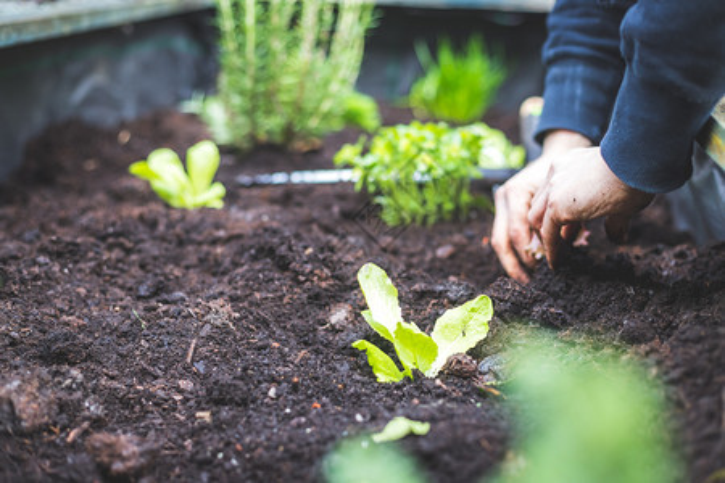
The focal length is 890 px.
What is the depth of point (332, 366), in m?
0.703
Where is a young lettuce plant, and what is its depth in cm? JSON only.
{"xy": [411, 335], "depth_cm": 68.2}
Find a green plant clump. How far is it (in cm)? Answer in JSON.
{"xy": [427, 168], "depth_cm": 91.0}
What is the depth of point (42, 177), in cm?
113.6
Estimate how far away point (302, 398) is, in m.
0.662
